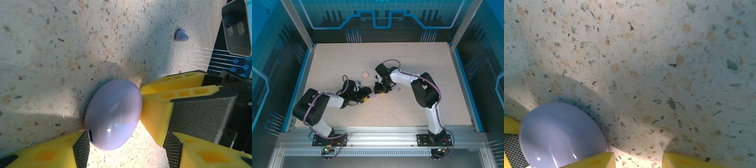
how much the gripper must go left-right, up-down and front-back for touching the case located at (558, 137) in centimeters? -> Seen from the gripper's frame, the fingertips reach the case located at (558, 137) by moving 3.7 centimetres to the left, 1.4 centimetres up and 0.1 centimetres forward.
